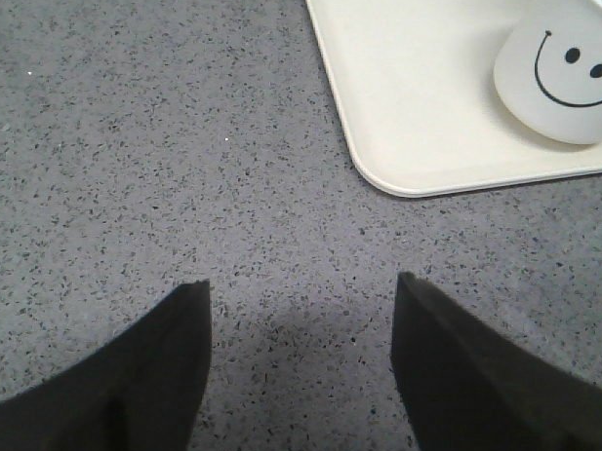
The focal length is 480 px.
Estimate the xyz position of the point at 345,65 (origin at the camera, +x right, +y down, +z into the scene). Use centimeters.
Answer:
(3.1, -10.9, 32.1)

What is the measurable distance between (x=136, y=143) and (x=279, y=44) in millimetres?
122

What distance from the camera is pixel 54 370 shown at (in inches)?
8.78

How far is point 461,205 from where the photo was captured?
279 mm

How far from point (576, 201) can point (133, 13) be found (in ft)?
1.03

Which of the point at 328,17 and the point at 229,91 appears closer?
the point at 229,91

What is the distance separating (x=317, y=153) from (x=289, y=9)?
12.9cm

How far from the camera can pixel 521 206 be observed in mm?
282

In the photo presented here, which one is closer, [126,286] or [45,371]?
[45,371]

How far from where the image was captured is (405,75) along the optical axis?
32.1 centimetres

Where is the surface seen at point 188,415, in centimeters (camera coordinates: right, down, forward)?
(-2.3, 4.0, 10.3)

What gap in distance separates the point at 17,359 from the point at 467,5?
36.9 centimetres

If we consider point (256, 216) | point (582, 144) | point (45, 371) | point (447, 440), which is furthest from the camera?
point (582, 144)

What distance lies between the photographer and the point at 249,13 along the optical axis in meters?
0.34

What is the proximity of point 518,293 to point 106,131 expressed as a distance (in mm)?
250

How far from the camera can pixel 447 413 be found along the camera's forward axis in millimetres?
90

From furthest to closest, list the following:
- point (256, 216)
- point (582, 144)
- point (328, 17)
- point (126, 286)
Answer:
point (328, 17)
point (582, 144)
point (256, 216)
point (126, 286)

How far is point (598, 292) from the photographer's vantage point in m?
0.26

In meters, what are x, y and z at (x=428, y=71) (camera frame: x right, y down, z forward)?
(0.088, -0.106, 0.325)

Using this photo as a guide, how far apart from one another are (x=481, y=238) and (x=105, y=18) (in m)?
0.28

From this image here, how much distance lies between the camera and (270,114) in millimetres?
299

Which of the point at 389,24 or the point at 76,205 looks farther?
the point at 389,24

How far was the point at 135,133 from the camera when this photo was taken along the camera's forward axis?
28.5 cm
